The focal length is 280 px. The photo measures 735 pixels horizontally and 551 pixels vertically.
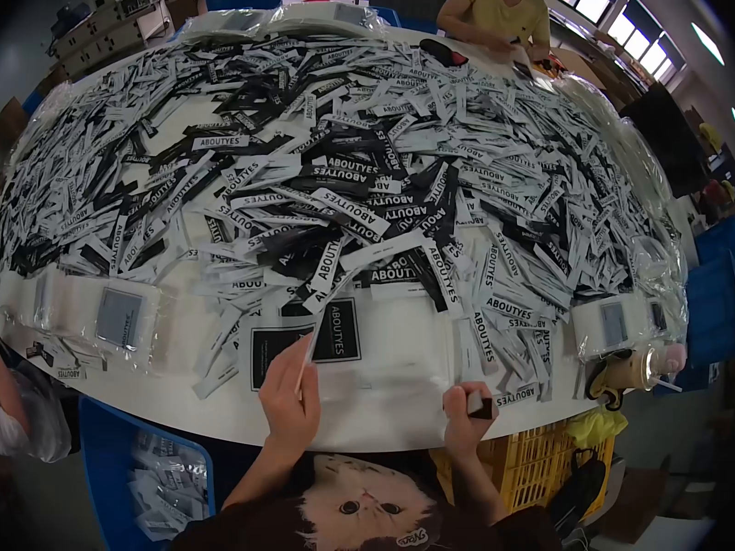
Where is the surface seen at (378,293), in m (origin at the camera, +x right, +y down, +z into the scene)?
(0.015, 0.025, 0.378)

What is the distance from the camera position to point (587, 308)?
0.425 m

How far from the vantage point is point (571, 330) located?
43.0 centimetres

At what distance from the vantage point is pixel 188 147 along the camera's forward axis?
45.4 cm

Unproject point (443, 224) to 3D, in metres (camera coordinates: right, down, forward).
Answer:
(0.124, -0.083, 0.445)

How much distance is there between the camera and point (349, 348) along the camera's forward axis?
35.8 cm

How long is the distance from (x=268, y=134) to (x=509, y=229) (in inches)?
19.94

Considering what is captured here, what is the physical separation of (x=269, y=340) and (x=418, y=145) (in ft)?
1.344

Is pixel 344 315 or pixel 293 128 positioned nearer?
pixel 344 315

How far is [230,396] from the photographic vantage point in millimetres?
338

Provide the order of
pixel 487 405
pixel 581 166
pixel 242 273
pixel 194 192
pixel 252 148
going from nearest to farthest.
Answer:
1. pixel 487 405
2. pixel 242 273
3. pixel 194 192
4. pixel 252 148
5. pixel 581 166

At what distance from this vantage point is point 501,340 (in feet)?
1.348

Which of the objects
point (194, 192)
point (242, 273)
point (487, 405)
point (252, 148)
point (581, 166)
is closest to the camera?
point (487, 405)

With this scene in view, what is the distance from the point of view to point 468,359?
400 mm

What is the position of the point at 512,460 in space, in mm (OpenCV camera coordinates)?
(304, 382, 433)

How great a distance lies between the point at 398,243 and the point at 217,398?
34.2cm

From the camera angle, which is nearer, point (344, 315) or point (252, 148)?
point (344, 315)

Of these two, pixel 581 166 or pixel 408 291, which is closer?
pixel 408 291

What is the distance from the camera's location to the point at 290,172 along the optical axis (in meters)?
0.434

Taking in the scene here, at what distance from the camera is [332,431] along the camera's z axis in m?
0.342

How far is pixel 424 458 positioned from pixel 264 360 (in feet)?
1.159

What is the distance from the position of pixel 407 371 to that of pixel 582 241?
0.456 metres

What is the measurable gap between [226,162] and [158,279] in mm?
243
